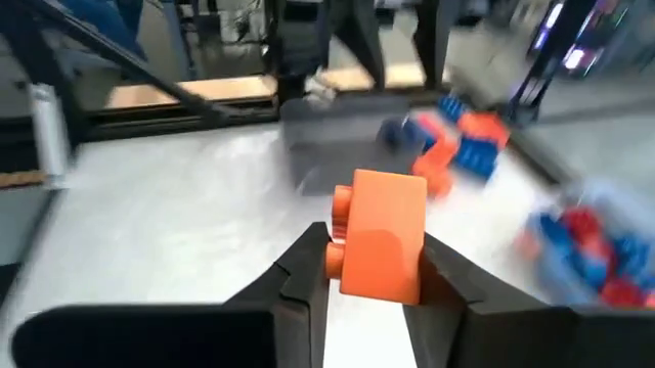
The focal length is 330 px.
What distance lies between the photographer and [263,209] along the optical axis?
0.470 metres

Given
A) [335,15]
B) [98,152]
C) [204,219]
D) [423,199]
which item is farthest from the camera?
[98,152]

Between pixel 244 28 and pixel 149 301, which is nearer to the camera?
pixel 149 301

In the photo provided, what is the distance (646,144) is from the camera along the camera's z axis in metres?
1.998

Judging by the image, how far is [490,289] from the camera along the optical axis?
0.205 ft

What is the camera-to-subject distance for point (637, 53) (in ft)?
8.315

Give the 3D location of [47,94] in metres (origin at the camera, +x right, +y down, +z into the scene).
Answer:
(-0.399, -0.127, 0.473)

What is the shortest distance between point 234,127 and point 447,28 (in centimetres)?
44.0

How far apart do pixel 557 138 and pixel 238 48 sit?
2.203 meters

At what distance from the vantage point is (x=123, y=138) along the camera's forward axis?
1.870 ft

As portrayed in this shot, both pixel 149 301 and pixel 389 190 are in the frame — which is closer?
pixel 389 190

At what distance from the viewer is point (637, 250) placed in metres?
0.381

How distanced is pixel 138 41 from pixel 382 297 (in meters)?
2.755

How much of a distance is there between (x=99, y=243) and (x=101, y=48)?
27.1cm

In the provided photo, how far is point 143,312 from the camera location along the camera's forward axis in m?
0.035

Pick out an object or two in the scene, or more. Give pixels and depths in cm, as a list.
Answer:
- orange block (381, 237): 8.6 cm

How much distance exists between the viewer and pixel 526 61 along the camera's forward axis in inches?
101.81

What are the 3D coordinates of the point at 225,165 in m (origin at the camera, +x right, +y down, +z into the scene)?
(-0.159, -0.028, 0.532)
